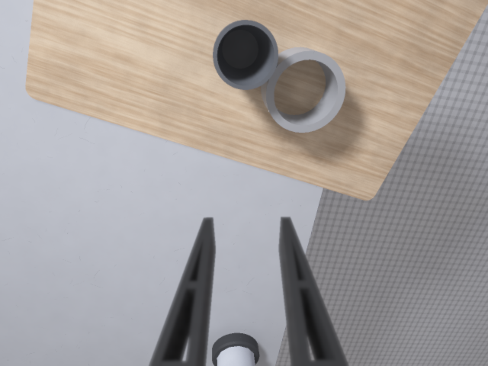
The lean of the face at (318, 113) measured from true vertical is 0 degrees.
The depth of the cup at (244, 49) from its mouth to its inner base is 7 cm.
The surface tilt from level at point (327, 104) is 90 degrees.
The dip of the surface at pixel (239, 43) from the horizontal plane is 0 degrees.
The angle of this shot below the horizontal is 63 degrees.
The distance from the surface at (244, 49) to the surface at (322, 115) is 12 cm.
